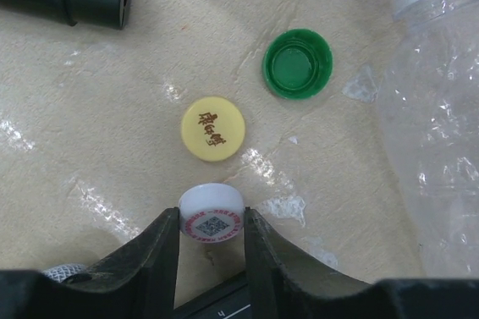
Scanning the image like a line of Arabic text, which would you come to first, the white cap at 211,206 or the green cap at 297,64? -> the green cap
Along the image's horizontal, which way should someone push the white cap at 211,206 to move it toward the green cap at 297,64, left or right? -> right
